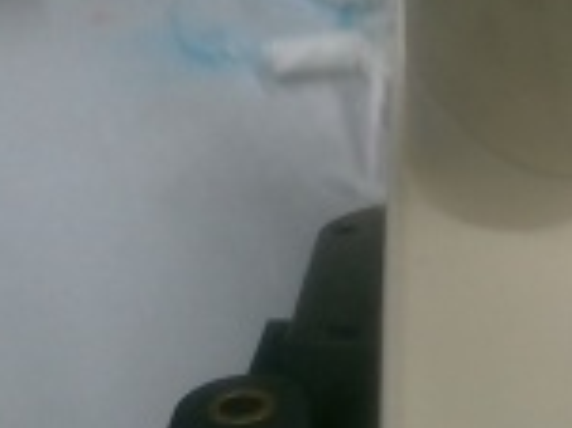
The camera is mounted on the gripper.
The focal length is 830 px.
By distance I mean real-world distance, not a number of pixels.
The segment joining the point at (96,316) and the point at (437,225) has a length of 11 centimetres.
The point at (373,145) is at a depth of 20 centimetres.
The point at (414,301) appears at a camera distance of 8 centimetres.
